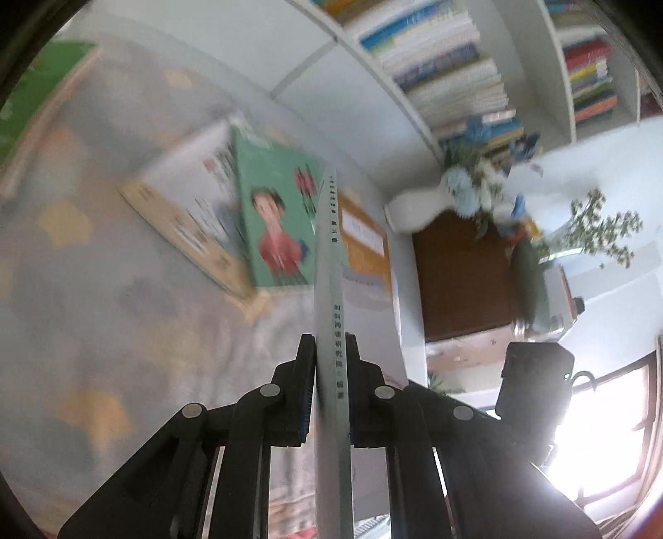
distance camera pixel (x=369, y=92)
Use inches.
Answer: 15.2 inches.
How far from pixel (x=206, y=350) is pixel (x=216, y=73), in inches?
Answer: 16.2 inches.
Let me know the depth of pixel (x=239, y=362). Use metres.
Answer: 0.213 metres.
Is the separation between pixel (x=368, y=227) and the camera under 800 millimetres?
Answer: Yes.
